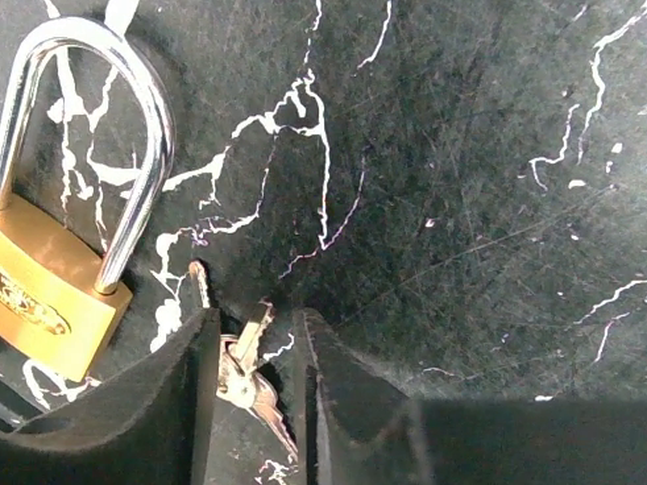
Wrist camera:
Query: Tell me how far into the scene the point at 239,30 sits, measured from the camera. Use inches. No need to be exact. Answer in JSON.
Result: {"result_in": 5}
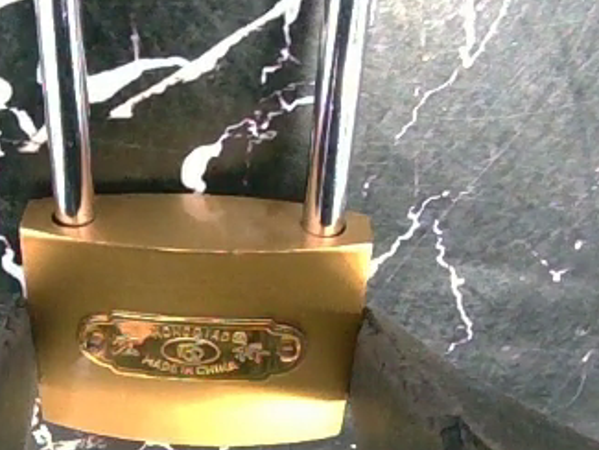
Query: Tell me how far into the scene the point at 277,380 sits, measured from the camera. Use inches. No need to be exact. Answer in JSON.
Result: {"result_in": 5}
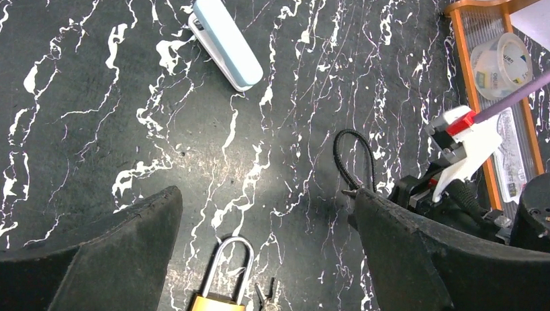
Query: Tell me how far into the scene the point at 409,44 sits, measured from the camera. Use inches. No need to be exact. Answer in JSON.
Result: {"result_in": 20}
